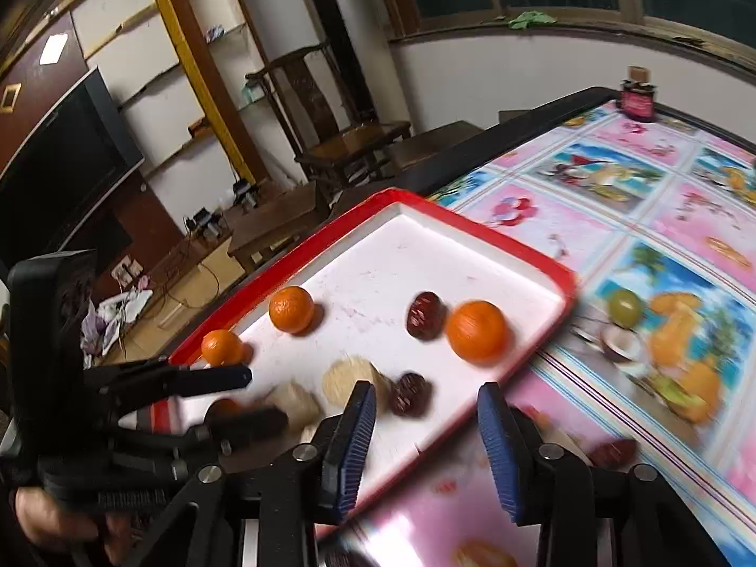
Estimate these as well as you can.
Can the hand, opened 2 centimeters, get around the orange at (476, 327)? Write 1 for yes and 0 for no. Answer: 0
